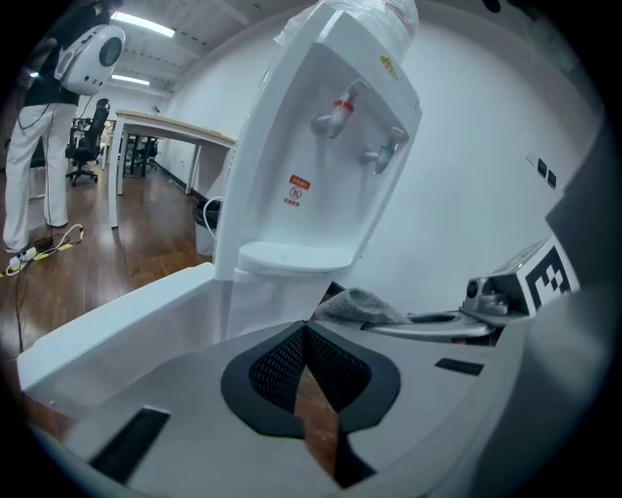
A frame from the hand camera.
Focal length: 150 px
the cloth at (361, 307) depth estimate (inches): 4.7
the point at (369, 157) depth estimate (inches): 8.5
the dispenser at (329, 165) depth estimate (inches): 8.2
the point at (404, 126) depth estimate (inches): 7.8
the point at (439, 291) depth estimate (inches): 24.4
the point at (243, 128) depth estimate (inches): 5.1
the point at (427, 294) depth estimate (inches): 25.8
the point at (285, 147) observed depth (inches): 6.7
